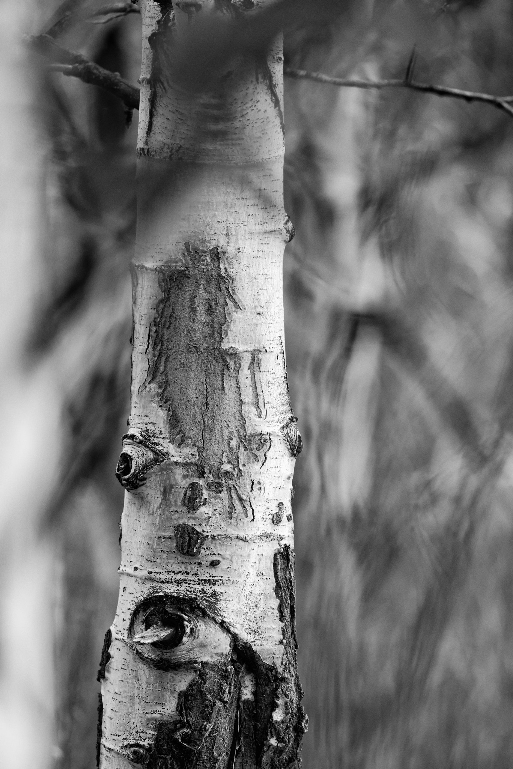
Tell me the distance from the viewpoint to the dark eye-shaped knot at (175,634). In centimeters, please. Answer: 80.3 cm
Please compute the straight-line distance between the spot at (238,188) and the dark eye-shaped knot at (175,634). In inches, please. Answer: 16.9 in
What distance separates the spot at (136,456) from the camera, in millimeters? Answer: 830 mm
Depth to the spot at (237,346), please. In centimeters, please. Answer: 85.4 cm
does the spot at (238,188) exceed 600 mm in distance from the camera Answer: yep
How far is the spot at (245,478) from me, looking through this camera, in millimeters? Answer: 846 mm
